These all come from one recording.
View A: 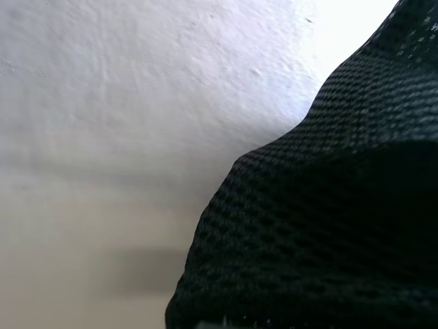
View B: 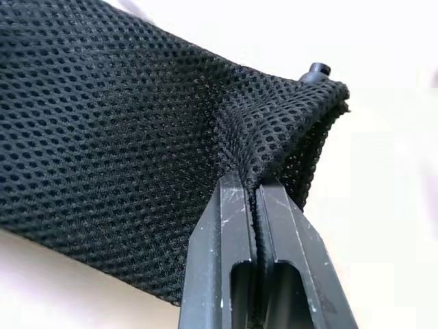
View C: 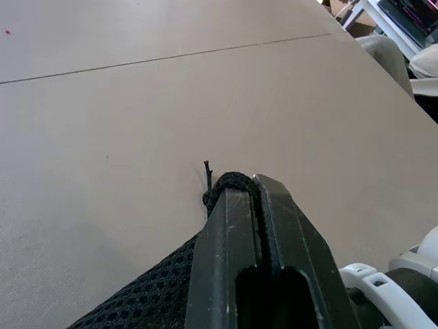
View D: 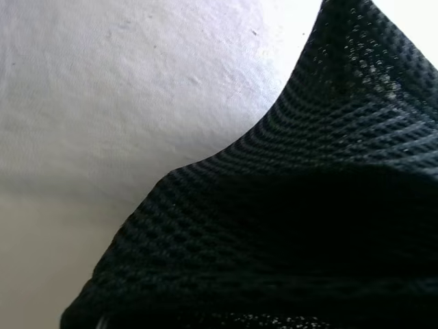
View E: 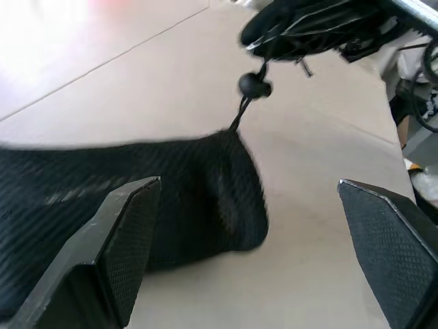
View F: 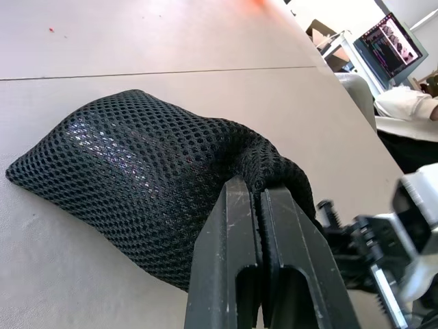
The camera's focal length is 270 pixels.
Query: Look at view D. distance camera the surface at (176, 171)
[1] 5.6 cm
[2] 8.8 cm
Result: 2
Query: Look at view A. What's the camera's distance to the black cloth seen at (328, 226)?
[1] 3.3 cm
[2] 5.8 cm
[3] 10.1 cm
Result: 2
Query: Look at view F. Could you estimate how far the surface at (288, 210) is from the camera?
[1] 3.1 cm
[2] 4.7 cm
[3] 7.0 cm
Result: 3
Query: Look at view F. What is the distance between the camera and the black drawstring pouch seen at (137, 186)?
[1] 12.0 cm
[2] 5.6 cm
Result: 1
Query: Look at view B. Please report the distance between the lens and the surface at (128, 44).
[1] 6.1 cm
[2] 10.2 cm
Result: 2
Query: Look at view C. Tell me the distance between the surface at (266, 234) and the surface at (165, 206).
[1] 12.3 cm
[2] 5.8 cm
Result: 1
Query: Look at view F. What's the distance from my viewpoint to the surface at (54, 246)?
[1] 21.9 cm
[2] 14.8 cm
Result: 2
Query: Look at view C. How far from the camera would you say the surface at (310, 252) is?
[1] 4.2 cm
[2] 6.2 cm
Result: 2
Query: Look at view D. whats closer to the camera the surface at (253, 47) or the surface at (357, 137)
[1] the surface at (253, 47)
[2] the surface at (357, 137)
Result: 2
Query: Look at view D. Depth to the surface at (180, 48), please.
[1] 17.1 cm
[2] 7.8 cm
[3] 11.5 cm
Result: 3
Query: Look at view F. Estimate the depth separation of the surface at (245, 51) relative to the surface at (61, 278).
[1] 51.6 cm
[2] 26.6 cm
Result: 2
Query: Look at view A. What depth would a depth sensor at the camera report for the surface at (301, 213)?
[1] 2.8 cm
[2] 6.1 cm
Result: 2
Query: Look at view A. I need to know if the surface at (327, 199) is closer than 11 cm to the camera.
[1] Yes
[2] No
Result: 1
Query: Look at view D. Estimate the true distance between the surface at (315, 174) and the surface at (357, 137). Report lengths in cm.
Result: 1.4 cm
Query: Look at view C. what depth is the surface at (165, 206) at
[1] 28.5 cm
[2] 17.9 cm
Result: 2
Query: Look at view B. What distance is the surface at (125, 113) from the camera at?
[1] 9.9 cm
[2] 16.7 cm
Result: 1
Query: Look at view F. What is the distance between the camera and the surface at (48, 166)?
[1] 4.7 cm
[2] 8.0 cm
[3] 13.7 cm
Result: 3
